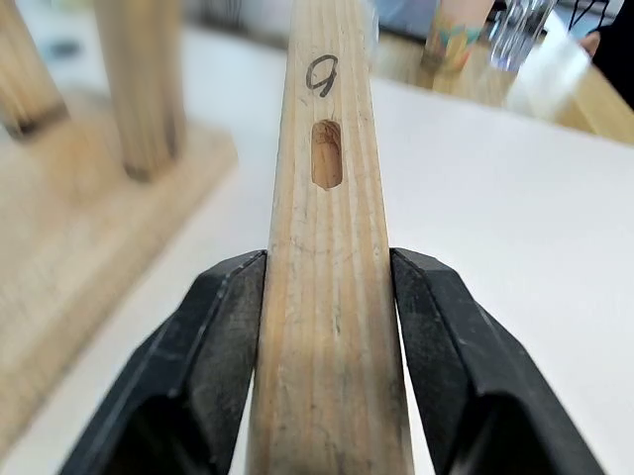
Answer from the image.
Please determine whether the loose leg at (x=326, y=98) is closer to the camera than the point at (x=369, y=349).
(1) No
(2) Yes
1
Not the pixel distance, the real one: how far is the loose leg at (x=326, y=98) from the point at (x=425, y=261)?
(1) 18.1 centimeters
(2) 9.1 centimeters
2
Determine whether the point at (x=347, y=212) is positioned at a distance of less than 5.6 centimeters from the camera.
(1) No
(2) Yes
1
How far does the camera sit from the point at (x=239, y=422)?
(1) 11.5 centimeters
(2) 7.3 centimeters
2
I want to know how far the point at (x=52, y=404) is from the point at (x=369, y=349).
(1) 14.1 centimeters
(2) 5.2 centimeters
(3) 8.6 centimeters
1
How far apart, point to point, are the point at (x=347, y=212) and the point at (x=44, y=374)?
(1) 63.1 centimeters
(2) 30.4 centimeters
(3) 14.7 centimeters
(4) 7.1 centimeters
3
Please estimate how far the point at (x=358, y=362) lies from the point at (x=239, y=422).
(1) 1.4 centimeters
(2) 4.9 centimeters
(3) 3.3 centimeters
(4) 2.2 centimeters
3
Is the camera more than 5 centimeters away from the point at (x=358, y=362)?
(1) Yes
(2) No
1
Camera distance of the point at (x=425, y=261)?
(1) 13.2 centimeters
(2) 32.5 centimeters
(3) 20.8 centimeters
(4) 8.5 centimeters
4
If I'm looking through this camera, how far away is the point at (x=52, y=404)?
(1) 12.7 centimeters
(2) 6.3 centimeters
1
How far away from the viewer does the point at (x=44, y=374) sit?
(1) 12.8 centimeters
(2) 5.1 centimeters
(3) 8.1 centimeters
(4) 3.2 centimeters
1
